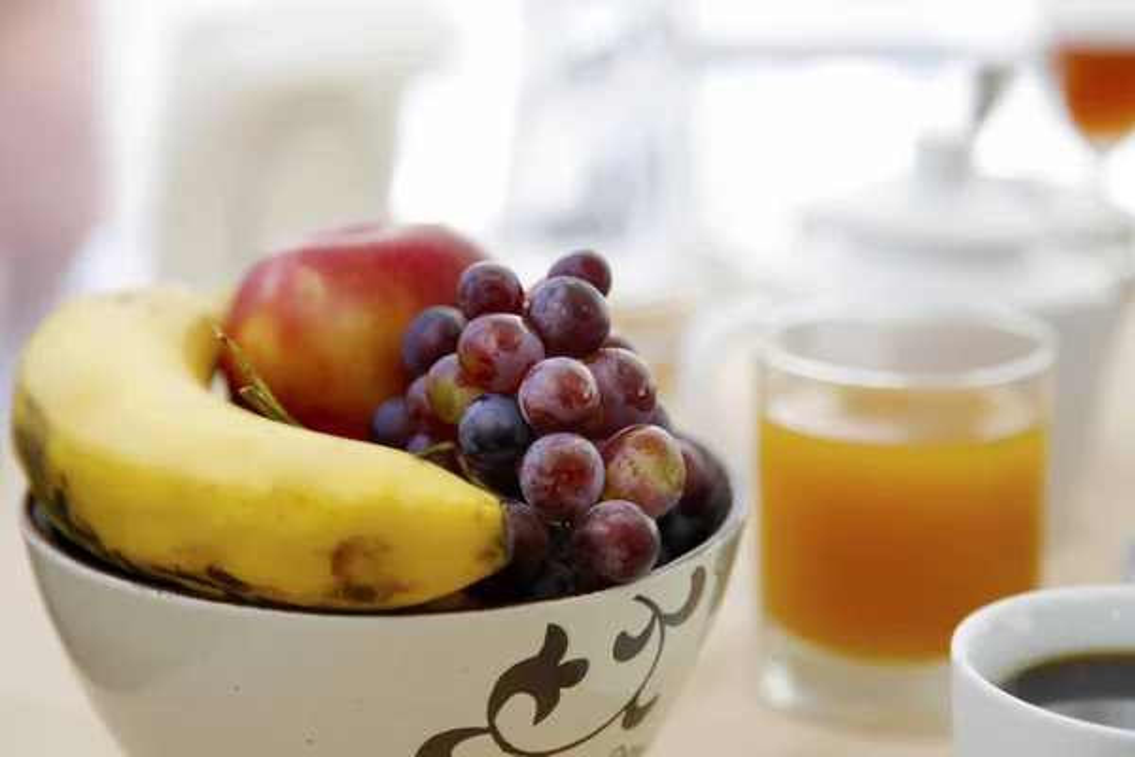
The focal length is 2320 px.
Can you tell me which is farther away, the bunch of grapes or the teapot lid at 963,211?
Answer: The teapot lid
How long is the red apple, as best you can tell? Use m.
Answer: 0.074 meters
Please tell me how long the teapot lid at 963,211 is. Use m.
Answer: 0.116 meters
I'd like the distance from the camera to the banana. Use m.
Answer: 0.544 meters
